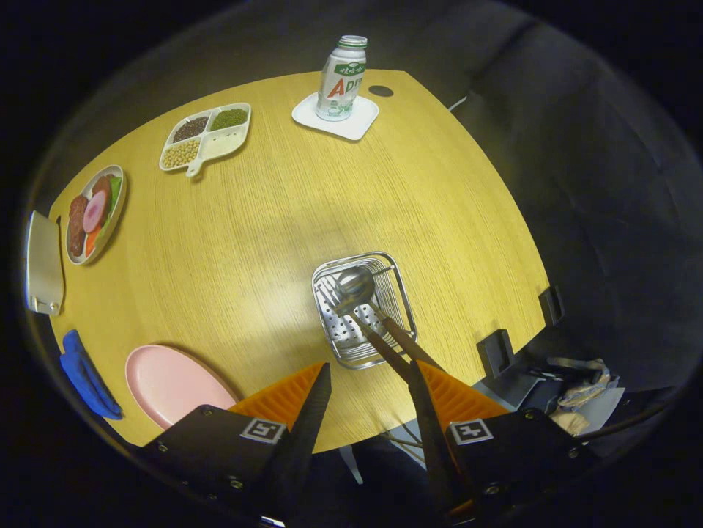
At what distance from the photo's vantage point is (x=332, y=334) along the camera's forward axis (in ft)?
0.86

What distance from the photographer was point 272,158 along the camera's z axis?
319 mm

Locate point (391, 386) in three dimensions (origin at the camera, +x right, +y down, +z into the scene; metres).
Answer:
(0.048, 0.181, 0.271)

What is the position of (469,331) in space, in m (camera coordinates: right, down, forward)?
(0.167, 0.110, 0.302)

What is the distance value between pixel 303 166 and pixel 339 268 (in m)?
0.19

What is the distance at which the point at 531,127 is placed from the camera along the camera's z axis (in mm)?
413

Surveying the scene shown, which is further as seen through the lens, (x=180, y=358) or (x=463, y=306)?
(x=463, y=306)

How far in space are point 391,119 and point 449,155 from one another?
0.448 ft

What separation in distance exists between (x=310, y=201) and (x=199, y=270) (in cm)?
18.1

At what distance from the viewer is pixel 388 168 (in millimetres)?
348

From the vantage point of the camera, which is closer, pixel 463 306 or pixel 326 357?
pixel 326 357

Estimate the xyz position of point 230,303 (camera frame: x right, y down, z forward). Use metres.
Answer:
(-0.150, 0.053, 0.265)

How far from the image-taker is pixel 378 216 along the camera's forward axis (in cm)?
32.4

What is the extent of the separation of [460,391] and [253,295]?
9.88 inches

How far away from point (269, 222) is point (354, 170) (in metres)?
0.15

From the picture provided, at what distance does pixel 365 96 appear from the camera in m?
0.39

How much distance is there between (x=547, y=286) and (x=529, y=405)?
66.1 centimetres

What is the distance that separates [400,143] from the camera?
366mm

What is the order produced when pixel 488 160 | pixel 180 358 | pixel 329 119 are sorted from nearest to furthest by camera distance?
1. pixel 180 358
2. pixel 329 119
3. pixel 488 160

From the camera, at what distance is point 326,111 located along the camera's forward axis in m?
0.34

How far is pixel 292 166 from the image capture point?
32.2 centimetres

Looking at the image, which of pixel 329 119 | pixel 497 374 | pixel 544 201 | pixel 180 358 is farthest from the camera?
pixel 544 201

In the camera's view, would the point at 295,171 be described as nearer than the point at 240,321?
No
